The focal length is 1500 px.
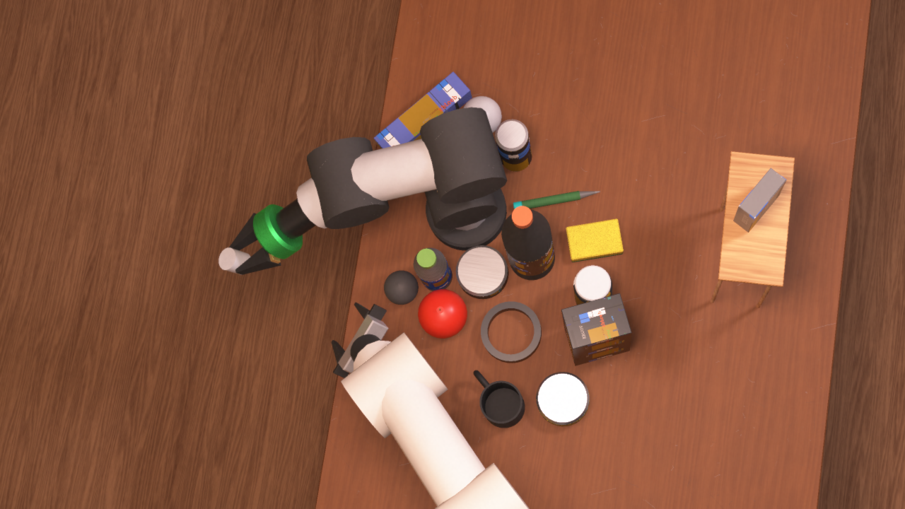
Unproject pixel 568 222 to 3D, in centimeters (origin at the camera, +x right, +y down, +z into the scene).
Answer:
(19.3, -5.3, 248.5)

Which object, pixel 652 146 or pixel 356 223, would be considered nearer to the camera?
pixel 356 223

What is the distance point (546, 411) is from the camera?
7.841ft

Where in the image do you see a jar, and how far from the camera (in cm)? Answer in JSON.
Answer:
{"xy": [592, 284], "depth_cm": 233.7}

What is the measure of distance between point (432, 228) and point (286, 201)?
0.834 meters

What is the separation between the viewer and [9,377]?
321.9 cm

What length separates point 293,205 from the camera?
2.305 metres

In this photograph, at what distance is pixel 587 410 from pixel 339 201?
53.4 centimetres

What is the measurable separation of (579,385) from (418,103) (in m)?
0.542

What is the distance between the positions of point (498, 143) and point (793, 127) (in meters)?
0.500

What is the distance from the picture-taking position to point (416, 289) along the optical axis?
2.448 m

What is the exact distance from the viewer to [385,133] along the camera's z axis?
2505 mm

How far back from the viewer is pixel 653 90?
2517mm

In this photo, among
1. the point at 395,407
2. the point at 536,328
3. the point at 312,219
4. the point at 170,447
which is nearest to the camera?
the point at 395,407

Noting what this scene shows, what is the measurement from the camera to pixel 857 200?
3.115 metres

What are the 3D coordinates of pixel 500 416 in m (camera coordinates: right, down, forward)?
(0.077, 0.261, 2.427)

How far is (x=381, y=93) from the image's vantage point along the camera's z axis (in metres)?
3.267

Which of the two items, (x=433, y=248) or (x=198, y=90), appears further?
(x=198, y=90)
